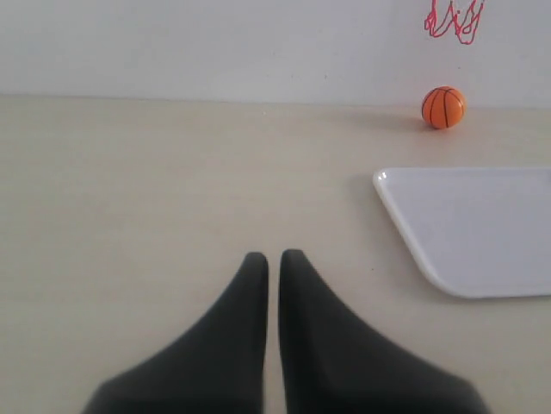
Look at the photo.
The z-distance from the camera to the spot at (343,320) is 8.0 centimetres.
The camera's distance to the spot at (364,266) comes out to 37.9 centimetres.
Ranking the spot at (388,319) and the spot at (40,58) by depth, the farther comes out as the spot at (40,58).
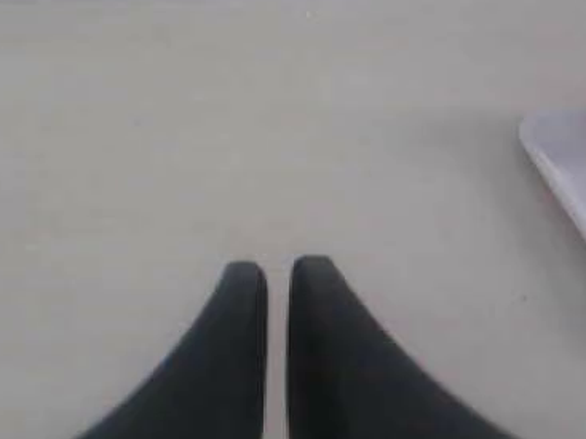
The z-distance from the camera to the spot at (91,39) is 59.7 centimetres.
The camera's distance to the spot at (246,40) comes out to 59.3 centimetres.
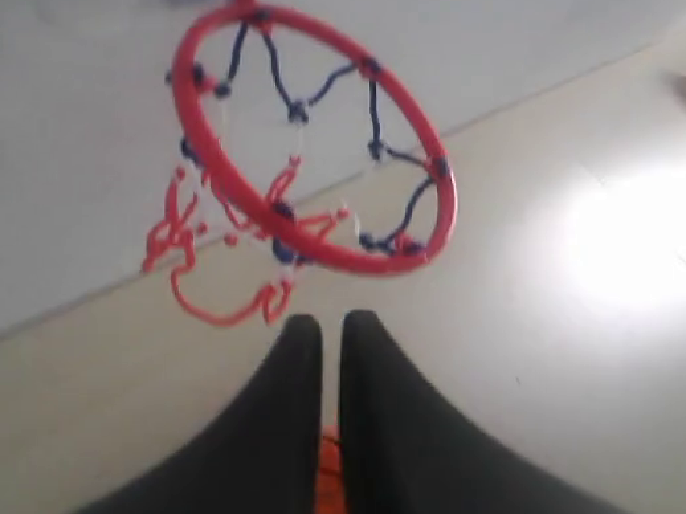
The z-distance from the camera to the spot at (661,100) is 117.6 centimetres.
The camera's distance to the spot at (69,73) comes out to 20.7 centimetres.
